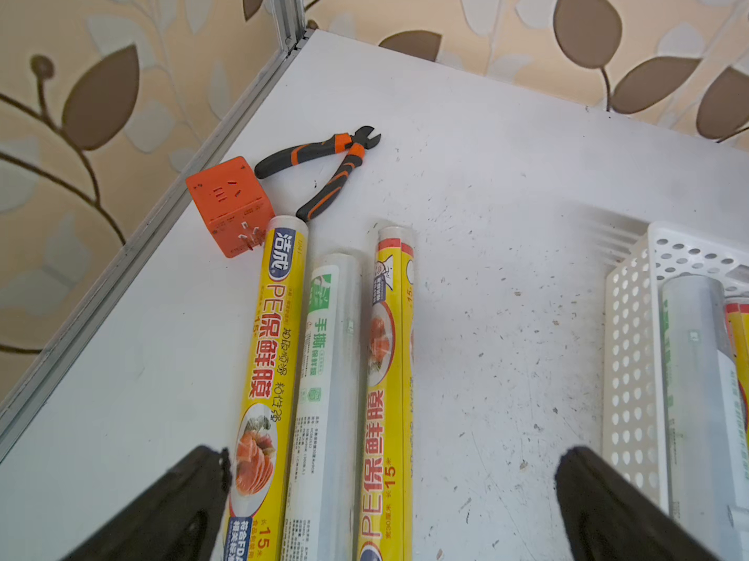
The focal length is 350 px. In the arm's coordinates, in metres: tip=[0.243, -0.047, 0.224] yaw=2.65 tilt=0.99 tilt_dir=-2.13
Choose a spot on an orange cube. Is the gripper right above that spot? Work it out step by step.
Orange cube: at (229, 208)
Going straight down, the gripper lands at: (367, 474)
Offset right in the picture ≈ -0.132 m
Offset up in the picture ≈ 0.200 m
Picture right, in the arm's axes = (cos(yaw), sin(yaw)) = (cos(2.65), sin(2.65)) = (-0.882, 0.472)
Picture up, in the arm's axes = (-sin(yaw), cos(yaw)) = (-0.472, -0.882)
Move = offset right · picture right + offset up · picture up = -0.132 · (-0.882, 0.472) + 0.200 · (-0.472, -0.882) = (0.022, -0.239) m
New position = tip + move = (0.243, -0.047) + (0.022, -0.239) = (0.265, -0.286) m
Length of the move = √(0.022² + (-0.239)²) = 0.240 m
Lined up (within 0.02 m)? 0.240 ≥ 0.02, so no
